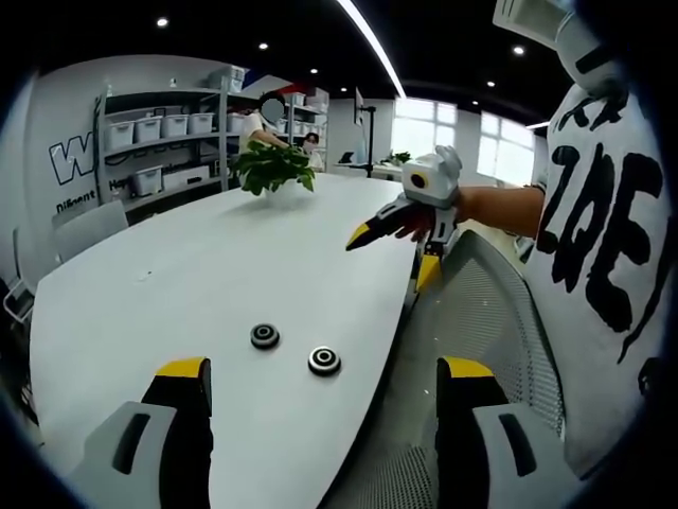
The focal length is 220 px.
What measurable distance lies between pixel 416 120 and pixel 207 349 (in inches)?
223.40

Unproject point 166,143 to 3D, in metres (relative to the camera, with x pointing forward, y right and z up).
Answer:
(1.589, -1.698, 1.176)

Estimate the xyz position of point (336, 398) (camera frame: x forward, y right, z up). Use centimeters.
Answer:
(24.2, 0.3, -17.2)

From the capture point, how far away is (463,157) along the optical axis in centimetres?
420.1

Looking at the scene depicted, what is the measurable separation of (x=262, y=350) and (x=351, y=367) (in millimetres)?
131

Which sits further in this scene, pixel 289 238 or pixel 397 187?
pixel 397 187

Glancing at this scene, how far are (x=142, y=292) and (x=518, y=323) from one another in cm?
66.2

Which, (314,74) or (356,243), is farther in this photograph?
(314,74)

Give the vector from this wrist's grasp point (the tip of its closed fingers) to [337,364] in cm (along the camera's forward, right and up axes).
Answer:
(15.8, 0.1, -8.0)

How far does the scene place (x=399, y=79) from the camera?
3430 mm

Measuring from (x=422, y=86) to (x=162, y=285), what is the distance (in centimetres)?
547.8

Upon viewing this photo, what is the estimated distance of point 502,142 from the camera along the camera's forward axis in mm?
3581

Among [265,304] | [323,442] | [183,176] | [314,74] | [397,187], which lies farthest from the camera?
[314,74]

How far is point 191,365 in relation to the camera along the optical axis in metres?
0.08

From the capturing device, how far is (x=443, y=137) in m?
4.21

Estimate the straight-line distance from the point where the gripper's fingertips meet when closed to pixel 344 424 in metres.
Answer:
0.16

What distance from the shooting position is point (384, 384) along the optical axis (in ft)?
0.92

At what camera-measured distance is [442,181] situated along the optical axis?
246 mm

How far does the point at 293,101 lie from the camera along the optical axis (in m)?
3.02

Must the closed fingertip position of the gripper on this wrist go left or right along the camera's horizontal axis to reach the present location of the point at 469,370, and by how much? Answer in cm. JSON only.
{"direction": "right", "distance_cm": 6.2}

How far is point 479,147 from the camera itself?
3930mm

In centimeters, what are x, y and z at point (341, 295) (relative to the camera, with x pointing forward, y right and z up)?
(43.0, 1.5, -6.9)

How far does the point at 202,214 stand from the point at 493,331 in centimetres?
104.6

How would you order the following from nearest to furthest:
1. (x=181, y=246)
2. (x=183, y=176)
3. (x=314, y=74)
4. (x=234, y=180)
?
(x=181, y=246)
(x=183, y=176)
(x=234, y=180)
(x=314, y=74)

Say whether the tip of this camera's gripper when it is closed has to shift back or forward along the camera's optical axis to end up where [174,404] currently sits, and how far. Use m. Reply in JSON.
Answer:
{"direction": "back", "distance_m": 0.059}

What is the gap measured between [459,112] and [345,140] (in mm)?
2875

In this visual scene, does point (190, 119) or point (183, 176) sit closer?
point (190, 119)
